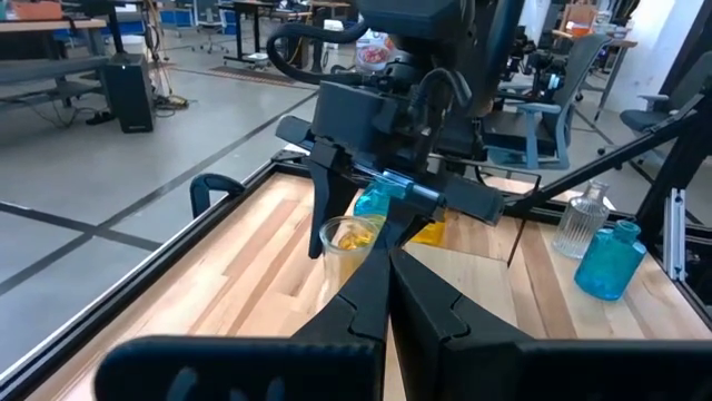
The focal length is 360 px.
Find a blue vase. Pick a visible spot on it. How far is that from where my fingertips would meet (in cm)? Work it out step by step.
Where the fingertips would meet: pixel (391, 267), depth ≈ 11.0 cm
Blue vase: pixel (616, 251), depth ≈ 49.4 cm
Ahead = object depth − fingertip depth = 49.4 − 11.0 = 38.4 cm
Right of the fingertips ≈ 34.8 cm
Down from the fingertips ≈ 4.6 cm
Distance = √(ahead² + right² + down²) = √(38.4² + 34.8² + 4.6²) = 52.0 cm
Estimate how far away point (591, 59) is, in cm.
179.7
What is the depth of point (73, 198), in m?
2.215
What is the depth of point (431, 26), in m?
0.195
